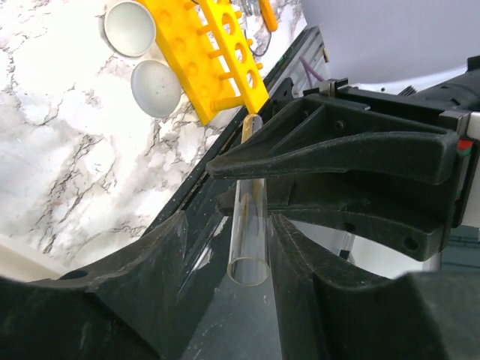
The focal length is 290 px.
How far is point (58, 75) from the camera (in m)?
0.26
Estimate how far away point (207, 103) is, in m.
0.39
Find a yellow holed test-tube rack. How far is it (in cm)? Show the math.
Location: (190, 54)
Edges: (171, 68), (244, 35)
Size in the image = √((244 − 171)² + (68 − 35)²) = 80 px
Actual size ≈ 9.8 cm
Depth = focal length × actual size / size in the image = 290 × 9.8 / 80 = 35.5 cm
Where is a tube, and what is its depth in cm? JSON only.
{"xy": [249, 269], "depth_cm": 12.4}
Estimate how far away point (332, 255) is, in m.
0.09
